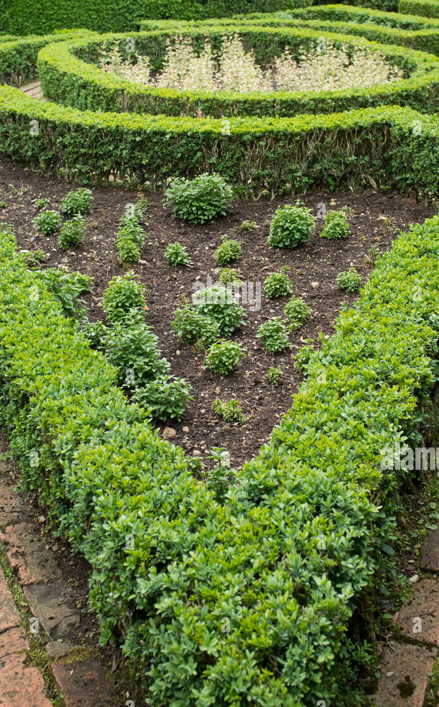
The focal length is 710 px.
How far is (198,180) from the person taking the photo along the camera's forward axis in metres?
7.08

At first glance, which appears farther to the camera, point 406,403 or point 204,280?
point 204,280

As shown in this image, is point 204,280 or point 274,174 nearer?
point 204,280

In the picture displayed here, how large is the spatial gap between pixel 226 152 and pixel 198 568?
5.64 metres

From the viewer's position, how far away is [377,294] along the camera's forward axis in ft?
15.5

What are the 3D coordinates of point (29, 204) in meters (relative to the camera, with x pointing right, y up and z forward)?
(-2.08, 1.64, 7.73)

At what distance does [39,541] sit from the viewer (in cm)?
393

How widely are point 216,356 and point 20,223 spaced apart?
11.4ft

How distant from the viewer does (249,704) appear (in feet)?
7.87

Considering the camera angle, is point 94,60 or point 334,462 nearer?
point 334,462

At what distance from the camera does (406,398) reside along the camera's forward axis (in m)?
3.66

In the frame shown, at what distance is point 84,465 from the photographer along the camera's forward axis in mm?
3275

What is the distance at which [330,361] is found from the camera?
4077 mm

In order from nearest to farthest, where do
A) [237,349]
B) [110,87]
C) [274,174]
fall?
1. [237,349]
2. [274,174]
3. [110,87]

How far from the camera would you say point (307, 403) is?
12.1 ft

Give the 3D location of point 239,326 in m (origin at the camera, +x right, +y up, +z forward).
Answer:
(0.15, 0.20, 5.35)

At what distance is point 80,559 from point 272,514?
1.34 metres

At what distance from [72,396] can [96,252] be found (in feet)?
10.1

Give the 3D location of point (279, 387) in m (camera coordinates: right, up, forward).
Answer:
(0.39, -0.22, 4.66)

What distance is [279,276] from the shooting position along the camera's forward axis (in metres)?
5.69

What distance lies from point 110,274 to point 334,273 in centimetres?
195

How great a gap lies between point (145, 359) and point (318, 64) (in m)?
9.92

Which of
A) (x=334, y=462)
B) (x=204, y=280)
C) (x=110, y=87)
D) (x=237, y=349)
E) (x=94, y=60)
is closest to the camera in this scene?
(x=334, y=462)
